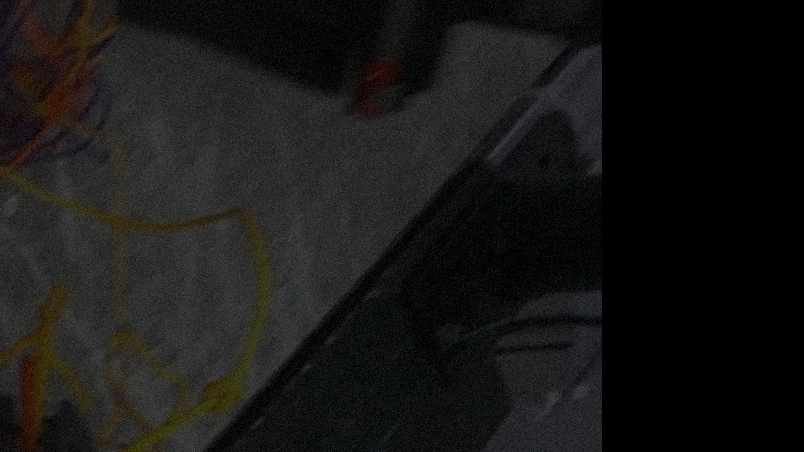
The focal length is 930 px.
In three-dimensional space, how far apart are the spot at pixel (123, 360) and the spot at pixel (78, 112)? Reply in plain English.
Just about 3.9 inches.
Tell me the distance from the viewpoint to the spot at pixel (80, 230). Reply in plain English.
It's about 13.7 inches away.
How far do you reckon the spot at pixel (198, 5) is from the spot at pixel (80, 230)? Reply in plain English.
Best guess: 3.9 inches.
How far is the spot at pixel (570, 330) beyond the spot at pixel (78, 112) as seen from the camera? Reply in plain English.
9.9 inches behind.
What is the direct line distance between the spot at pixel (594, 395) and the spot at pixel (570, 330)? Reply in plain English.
They're about 2.6 inches apart.
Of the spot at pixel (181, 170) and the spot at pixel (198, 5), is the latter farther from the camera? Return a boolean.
false
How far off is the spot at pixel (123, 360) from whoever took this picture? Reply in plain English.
About 14.1 inches.
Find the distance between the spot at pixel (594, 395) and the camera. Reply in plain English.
It's roughly 25.1 inches from the lens.
